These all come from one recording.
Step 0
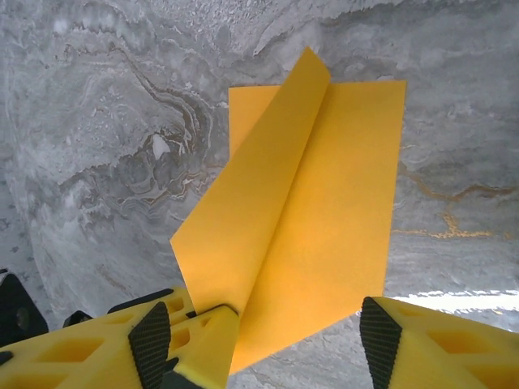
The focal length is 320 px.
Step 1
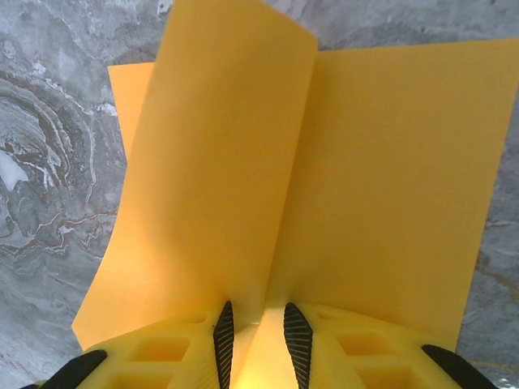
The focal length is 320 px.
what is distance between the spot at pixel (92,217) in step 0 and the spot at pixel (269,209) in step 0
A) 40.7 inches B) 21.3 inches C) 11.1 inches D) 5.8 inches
C
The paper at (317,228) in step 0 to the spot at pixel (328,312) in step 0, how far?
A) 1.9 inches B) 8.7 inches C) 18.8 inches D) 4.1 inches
A
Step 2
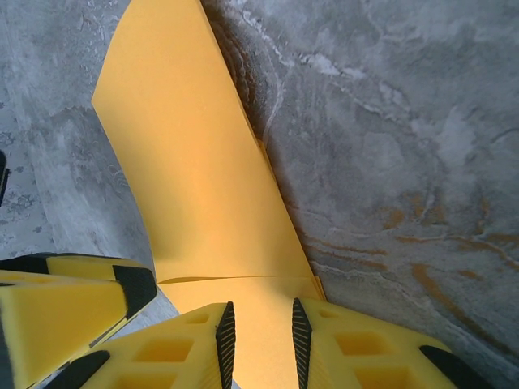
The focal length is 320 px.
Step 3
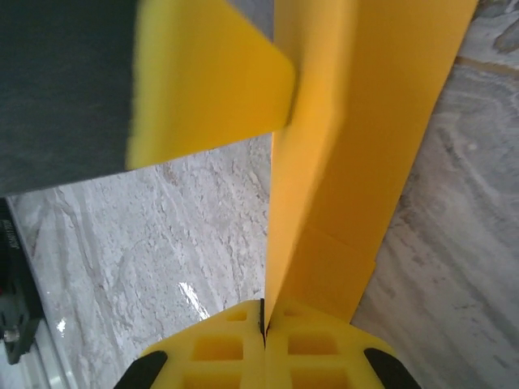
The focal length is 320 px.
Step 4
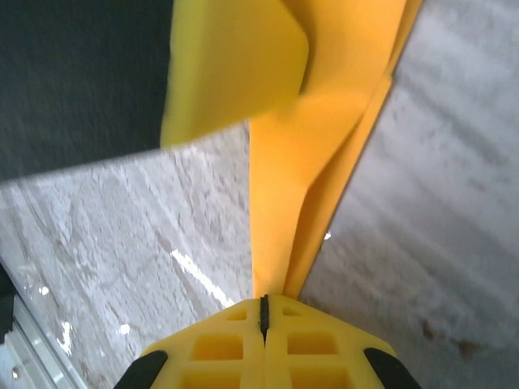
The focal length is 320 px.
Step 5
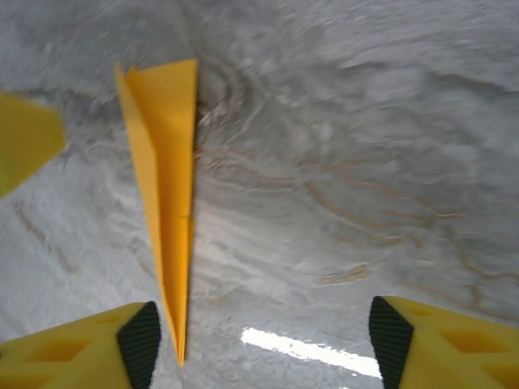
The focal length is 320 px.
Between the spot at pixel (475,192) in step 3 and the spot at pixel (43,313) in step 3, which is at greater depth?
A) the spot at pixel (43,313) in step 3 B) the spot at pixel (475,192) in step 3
A
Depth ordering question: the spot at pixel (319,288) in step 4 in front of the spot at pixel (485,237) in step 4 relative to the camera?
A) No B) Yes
A
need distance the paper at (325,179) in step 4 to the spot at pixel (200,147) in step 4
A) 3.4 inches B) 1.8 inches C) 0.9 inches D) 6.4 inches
B
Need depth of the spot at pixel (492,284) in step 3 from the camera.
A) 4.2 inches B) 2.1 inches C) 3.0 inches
C
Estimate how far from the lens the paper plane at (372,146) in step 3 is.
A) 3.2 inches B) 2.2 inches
A
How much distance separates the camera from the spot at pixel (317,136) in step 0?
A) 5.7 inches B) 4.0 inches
A
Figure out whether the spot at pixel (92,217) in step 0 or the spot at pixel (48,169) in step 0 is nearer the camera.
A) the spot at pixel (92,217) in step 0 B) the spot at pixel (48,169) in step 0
A
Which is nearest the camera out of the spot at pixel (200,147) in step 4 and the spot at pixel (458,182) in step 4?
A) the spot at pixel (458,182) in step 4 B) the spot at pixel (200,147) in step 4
A
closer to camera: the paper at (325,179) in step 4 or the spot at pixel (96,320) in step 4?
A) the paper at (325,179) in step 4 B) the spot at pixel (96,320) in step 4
A
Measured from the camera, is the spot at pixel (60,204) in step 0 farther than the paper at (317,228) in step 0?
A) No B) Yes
B
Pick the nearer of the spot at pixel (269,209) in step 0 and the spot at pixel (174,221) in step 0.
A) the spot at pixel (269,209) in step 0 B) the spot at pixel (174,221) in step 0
A
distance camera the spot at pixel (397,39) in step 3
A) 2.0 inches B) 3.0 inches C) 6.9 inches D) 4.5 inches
B
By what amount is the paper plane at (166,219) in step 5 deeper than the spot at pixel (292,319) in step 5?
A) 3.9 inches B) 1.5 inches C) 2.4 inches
B
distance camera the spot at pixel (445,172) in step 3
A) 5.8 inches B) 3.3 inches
B
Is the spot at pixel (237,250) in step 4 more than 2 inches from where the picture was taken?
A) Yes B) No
A
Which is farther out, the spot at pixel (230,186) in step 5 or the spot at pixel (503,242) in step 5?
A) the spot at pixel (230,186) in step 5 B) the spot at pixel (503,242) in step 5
A
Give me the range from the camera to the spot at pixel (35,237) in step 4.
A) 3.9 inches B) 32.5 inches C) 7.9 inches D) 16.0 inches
C
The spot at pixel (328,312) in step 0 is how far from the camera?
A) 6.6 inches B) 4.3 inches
A
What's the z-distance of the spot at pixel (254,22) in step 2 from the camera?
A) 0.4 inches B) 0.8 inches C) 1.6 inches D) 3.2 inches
D
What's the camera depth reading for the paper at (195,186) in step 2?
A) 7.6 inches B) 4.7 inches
B
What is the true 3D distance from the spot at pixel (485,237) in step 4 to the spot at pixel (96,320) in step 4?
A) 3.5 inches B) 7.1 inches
B
